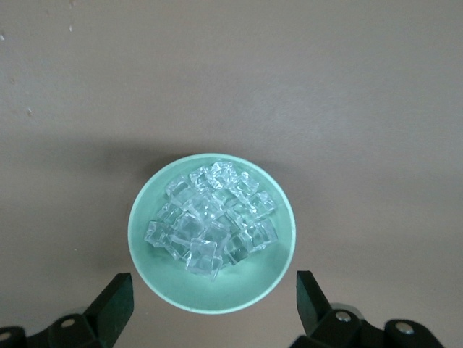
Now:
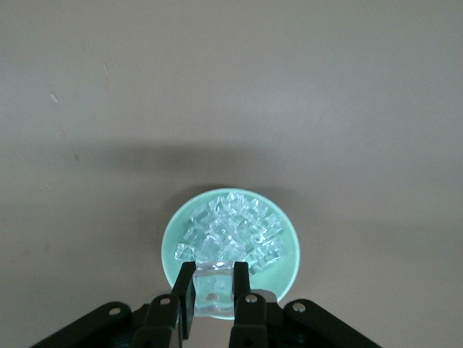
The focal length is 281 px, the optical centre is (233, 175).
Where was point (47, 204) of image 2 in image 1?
out of view
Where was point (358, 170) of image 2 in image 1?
[363, 146]
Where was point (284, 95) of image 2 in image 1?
[284, 52]
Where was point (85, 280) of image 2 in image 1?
[35, 264]
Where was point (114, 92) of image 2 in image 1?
[79, 35]
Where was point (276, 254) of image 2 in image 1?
[267, 238]
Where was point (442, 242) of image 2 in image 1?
[448, 231]
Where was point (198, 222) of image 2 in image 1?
[175, 196]
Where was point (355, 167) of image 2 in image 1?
[360, 142]
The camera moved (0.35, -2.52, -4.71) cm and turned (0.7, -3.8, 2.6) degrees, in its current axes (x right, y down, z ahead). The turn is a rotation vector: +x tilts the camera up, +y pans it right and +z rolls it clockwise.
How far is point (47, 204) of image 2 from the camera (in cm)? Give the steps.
Match in image 1: out of view, so can't triangulate
Depth ≈ 32.5 cm
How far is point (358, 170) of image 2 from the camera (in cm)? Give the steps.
Match in image 1: (363, 146)
Lens distortion: small
Corrected for the turn = (363, 146) rotated by (-0.7, 3.8, -2.6) degrees = (385, 142)
Shift in y = 142 − 170 = -28 px
Pixels from centre = 142 − 175 = -33 px
Depth = (focal length × move down − pixels from centre × move ahead) ÷ shift = (281 × (-2.52) − (-33) × (-4.71)) ÷ (-28) = (-708.12 − 155.43) ÷ (-28) = -863.55 ÷ (-28) = 30.8 cm
